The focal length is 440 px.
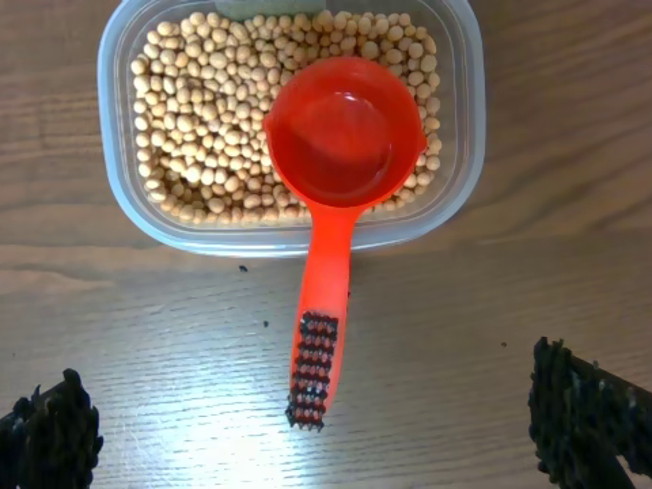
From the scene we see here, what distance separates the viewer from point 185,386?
265 millimetres

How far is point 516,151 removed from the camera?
0.863 ft

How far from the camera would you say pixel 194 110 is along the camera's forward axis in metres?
0.196

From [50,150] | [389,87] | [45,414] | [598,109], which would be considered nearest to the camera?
[45,414]

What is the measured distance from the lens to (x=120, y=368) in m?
0.261

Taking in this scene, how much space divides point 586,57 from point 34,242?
33.8 centimetres

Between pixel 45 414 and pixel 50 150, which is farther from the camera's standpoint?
pixel 50 150

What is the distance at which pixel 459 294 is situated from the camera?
27.0cm

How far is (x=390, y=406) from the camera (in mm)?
276

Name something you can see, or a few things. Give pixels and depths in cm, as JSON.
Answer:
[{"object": "worktop", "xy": [546, 272], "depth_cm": 27.3}, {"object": "scoop", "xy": [345, 129], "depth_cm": 19.5}, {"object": "handle", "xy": [321, 299], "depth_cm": 18.5}, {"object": "tub", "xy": [107, 136], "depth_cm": 17.6}]

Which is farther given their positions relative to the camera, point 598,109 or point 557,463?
point 598,109

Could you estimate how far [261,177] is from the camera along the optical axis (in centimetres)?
22.1

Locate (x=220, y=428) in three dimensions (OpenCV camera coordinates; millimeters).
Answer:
(-66, 114, 270)

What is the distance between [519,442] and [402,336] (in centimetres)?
10.2

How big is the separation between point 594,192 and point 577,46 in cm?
8.4

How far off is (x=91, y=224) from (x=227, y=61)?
0.423 feet

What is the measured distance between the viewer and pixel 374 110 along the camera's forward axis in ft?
0.639

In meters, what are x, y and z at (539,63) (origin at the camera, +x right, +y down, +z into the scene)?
(0.122, -0.104, 0.258)
